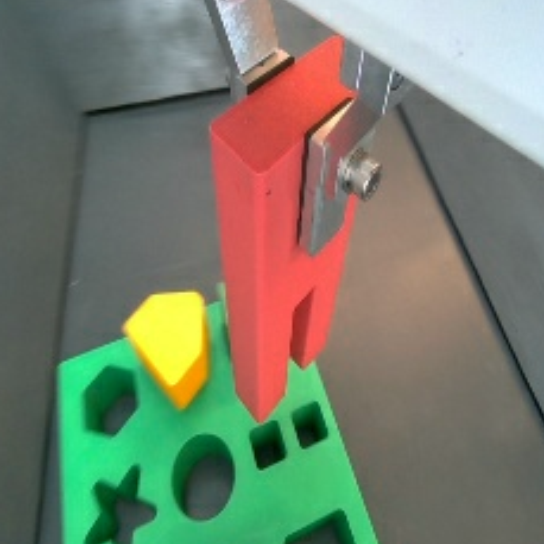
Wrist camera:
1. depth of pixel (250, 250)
132 mm
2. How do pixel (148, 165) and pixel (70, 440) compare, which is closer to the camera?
Pixel (70, 440)
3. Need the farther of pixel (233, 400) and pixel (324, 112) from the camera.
Pixel (233, 400)
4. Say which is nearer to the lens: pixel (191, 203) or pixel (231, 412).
Pixel (231, 412)
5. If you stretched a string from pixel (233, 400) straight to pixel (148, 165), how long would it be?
324 mm
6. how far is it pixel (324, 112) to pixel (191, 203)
405 mm
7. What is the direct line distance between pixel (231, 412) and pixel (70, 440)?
141 mm
